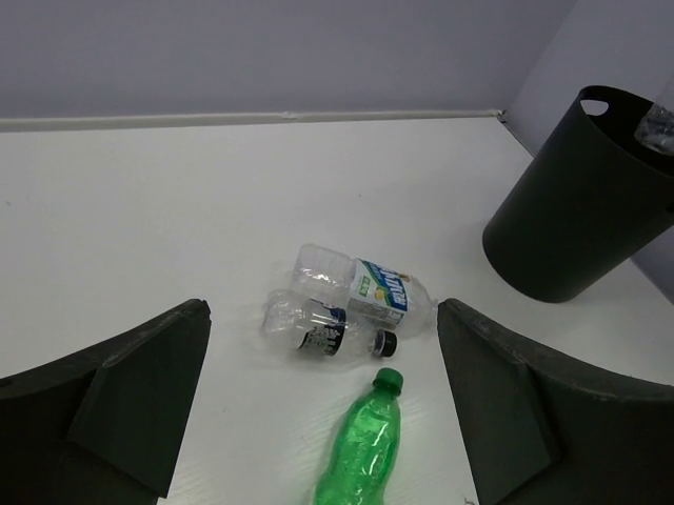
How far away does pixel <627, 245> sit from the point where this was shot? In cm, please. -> 50.8 centimeters.
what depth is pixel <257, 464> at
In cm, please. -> 38.7 centimeters.
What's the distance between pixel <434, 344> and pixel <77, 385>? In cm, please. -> 48.3 centimeters.
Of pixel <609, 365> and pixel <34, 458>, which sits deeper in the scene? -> Pixel <609, 365>.
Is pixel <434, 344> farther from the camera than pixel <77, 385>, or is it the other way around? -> Pixel <434, 344>.
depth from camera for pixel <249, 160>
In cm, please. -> 64.4 centimeters.
